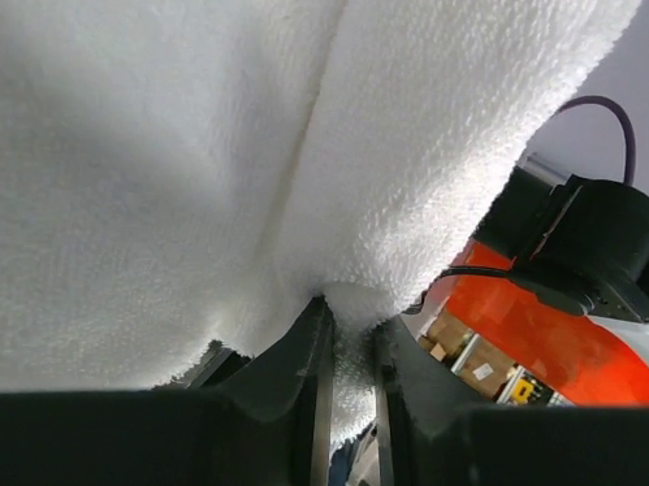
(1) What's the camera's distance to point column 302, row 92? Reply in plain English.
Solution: The z-distance from the camera to point column 302, row 92 is 11.9 cm.
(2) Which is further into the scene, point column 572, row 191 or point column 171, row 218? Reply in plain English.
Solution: Of point column 572, row 191 and point column 171, row 218, the one with the larger depth is point column 572, row 191.
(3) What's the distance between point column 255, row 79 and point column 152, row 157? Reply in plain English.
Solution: The real-world distance between point column 255, row 79 and point column 152, row 157 is approximately 2.8 cm.
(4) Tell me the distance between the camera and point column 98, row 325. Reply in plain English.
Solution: As far as I can tell, point column 98, row 325 is 12.3 cm from the camera.
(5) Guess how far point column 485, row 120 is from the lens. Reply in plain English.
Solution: The depth of point column 485, row 120 is 9.6 cm.
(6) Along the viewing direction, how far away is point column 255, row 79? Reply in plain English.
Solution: The estimated depth of point column 255, row 79 from the camera is 11.2 cm.
